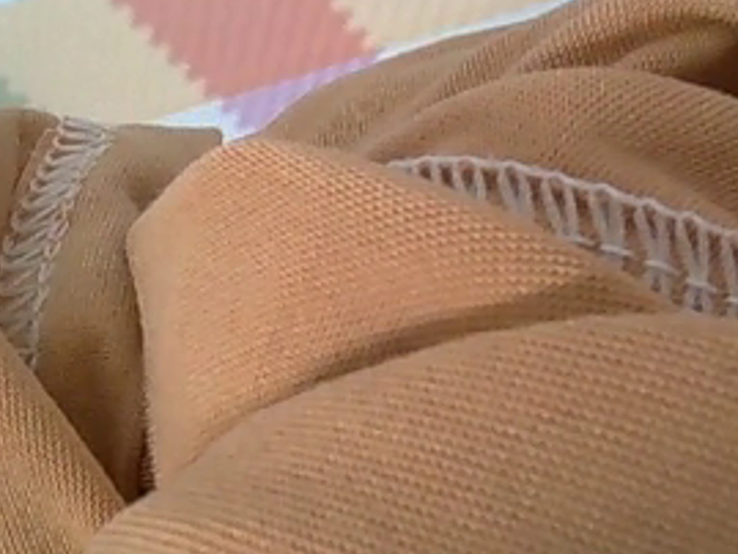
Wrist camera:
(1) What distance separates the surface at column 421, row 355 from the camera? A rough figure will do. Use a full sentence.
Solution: The surface at column 421, row 355 appears at a camera distance of 63mm.
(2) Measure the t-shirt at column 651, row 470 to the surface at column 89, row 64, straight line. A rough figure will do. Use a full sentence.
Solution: The direct distance between the t-shirt at column 651, row 470 and the surface at column 89, row 64 works out to 488mm.
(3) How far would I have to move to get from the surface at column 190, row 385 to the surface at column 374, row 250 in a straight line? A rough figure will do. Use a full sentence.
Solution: A straight line from the surface at column 190, row 385 to the surface at column 374, row 250 would be 18mm long.
